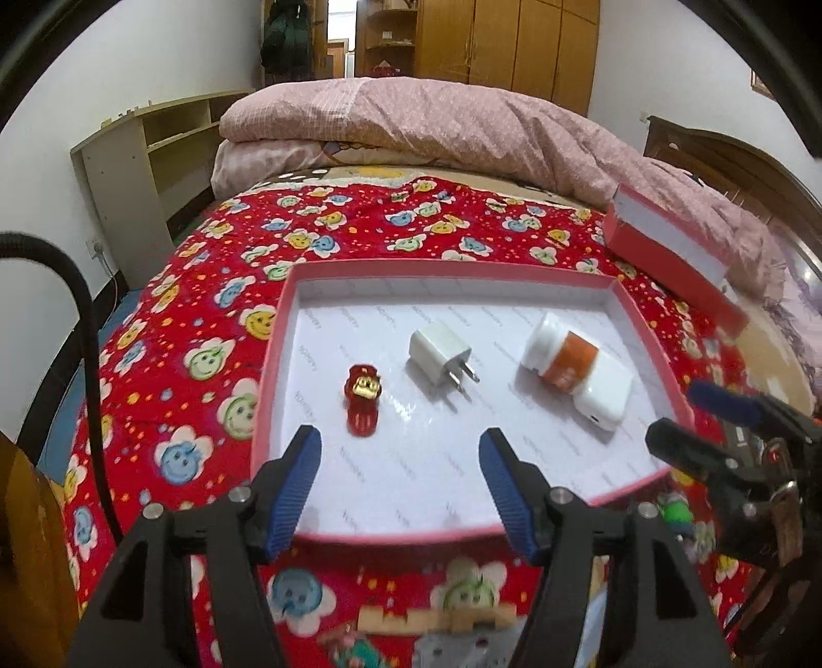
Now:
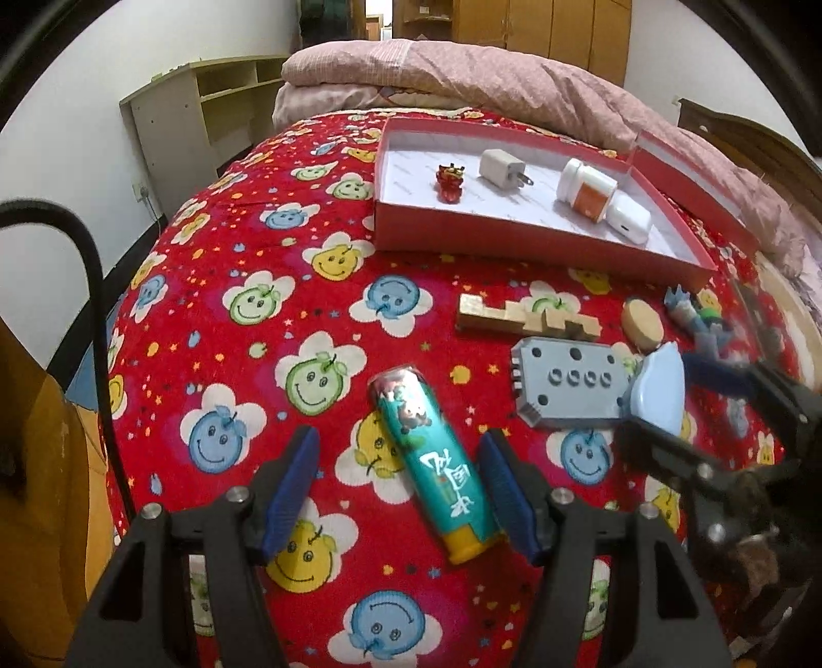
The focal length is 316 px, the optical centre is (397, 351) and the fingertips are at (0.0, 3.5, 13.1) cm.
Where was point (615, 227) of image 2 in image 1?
[584, 415]
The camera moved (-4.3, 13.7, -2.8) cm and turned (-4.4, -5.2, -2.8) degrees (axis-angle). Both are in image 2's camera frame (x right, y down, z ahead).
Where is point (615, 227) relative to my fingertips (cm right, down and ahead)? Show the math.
Match in image 1: (584, 415)
Lens distortion: too large to triangulate
Depth by eye ≈ 20.0 cm
Right of the camera ≈ 18.0 cm
Down from the camera ≈ -10.2 cm
From the fingertips = (right, down, depth) - fingertips = (18.0, -10.2, 20.0) - (0.0, 3.5, 13.1) = (18.0, -13.7, 6.9) cm
Between the fingers? no
